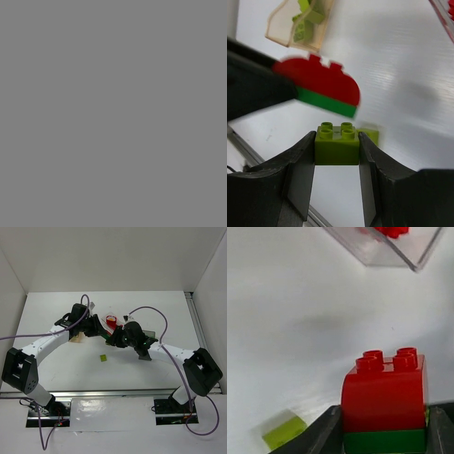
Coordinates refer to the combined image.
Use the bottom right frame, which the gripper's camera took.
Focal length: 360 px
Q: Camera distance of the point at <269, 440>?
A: 27.3 cm
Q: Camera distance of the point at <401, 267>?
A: 31.3 cm
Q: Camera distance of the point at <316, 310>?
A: 28.4 cm
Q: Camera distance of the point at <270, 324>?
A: 26.9 cm
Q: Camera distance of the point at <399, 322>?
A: 32.1 cm
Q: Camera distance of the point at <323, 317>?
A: 28.7 cm
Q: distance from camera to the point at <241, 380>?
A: 26.5 cm
